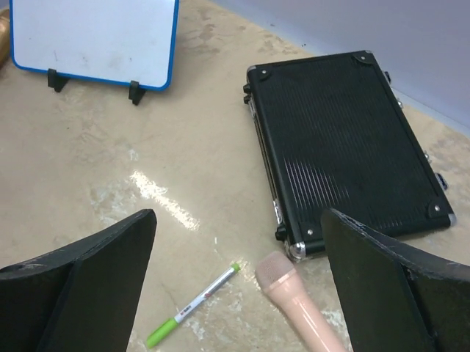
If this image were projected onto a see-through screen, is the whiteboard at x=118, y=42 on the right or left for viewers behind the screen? right
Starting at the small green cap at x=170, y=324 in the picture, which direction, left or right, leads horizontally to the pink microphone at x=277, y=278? right
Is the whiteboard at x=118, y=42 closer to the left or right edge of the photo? left
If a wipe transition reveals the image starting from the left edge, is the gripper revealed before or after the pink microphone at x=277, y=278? before
